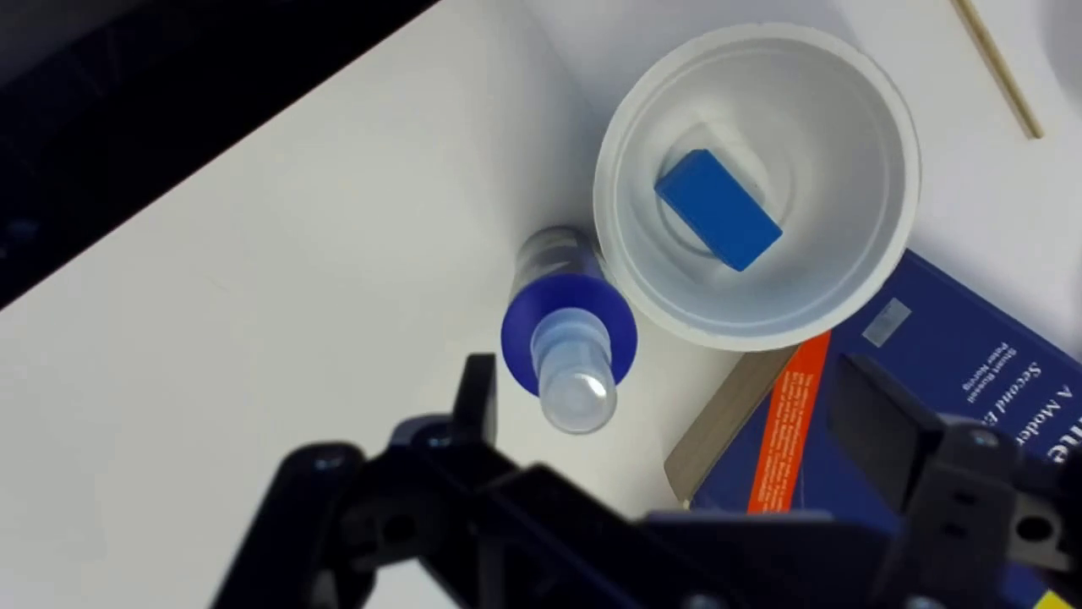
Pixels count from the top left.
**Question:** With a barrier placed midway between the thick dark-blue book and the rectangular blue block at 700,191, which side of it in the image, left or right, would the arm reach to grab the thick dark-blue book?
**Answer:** right

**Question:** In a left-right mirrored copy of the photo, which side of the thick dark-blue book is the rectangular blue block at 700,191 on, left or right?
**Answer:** right

